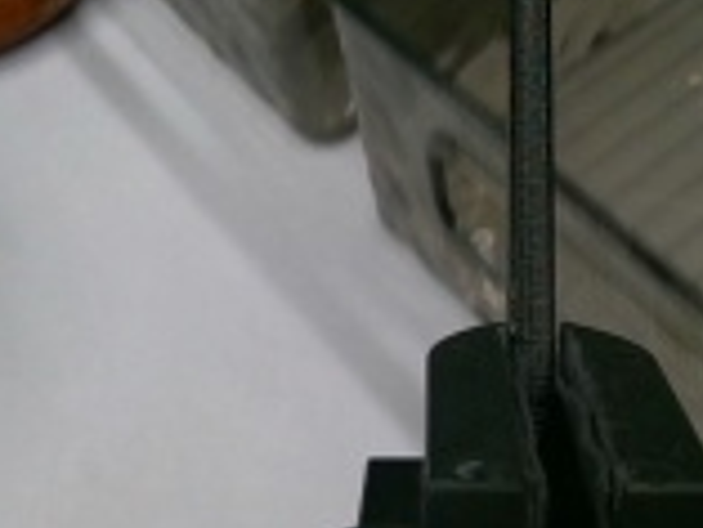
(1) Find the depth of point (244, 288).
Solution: around 242 mm
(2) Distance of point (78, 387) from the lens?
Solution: around 234 mm
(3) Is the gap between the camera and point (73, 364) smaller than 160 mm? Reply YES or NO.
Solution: NO
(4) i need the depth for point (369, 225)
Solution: around 246 mm
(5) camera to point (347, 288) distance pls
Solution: around 237 mm
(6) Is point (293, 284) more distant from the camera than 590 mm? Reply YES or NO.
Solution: NO
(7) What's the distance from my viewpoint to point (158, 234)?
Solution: around 255 mm
